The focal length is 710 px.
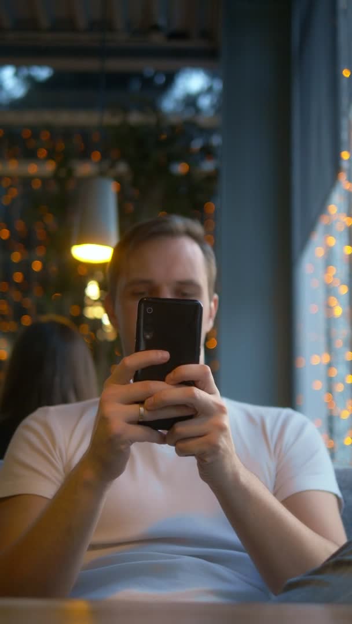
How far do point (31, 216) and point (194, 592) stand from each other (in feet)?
14.0

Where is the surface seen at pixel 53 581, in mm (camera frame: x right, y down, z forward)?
(-185, 409, 1076)

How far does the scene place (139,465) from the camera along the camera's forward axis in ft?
4.25

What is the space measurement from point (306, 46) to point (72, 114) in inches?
94.4

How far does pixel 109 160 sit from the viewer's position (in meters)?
4.81

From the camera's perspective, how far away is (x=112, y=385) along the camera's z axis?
1016mm

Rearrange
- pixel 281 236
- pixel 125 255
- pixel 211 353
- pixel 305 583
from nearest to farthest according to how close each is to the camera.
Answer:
pixel 305 583
pixel 125 255
pixel 281 236
pixel 211 353

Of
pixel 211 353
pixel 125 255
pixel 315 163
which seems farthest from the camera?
pixel 211 353

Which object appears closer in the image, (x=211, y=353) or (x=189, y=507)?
(x=189, y=507)

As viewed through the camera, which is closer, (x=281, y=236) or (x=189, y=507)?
(x=189, y=507)

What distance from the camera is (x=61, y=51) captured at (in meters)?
5.05

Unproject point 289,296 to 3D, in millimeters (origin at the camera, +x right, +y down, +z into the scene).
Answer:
(615, -86, 3840)

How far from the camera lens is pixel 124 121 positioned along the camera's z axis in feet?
15.8

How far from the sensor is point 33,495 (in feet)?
4.04

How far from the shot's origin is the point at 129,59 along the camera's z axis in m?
5.14

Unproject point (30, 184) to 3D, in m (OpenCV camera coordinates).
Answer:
(-1.17, -1.03, 5.71)

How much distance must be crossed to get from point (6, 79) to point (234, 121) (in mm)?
2243

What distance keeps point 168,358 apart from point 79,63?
452 centimetres

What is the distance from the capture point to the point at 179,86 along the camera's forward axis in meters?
5.33

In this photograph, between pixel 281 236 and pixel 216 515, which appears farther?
pixel 281 236

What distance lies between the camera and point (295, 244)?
3.87 m

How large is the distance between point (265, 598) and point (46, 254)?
401 centimetres

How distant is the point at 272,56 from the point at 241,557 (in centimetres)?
339
